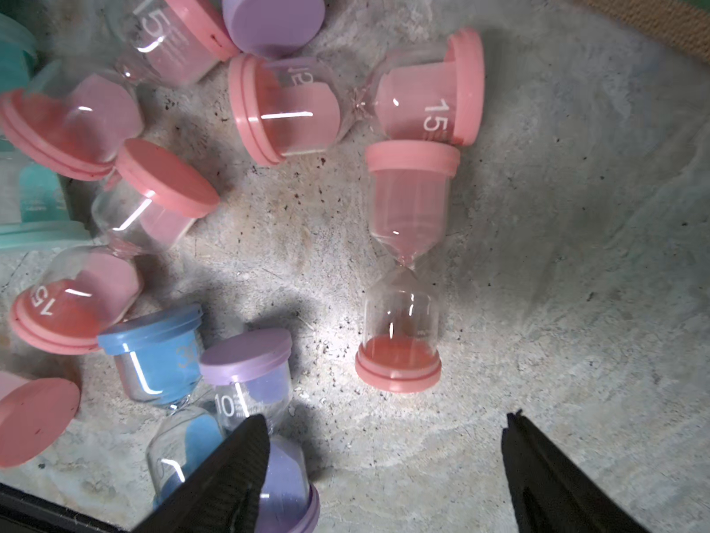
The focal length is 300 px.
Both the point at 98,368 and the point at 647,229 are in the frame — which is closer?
the point at 647,229

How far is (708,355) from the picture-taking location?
0.520 feet

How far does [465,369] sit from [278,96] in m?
0.168

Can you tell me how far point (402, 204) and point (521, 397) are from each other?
13.4 cm

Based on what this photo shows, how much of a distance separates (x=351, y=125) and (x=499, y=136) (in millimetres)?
80

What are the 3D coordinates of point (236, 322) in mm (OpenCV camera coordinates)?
(-70, 31, 186)

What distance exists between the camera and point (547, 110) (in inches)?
5.88

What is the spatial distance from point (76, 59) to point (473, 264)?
22.4 centimetres

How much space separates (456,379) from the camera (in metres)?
0.177

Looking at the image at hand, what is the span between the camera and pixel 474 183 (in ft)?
0.522

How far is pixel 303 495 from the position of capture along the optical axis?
0.565ft

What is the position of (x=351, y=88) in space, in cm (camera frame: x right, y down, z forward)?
(-0.1, -8.3, 14.9)

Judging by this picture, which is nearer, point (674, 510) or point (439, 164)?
point (439, 164)

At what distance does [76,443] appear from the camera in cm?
21.2

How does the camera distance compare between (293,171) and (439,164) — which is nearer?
(439,164)

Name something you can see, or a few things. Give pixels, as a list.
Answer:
- pink hourglass [403, 267]

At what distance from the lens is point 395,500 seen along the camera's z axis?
0.636 ft

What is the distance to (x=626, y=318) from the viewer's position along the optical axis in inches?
6.32
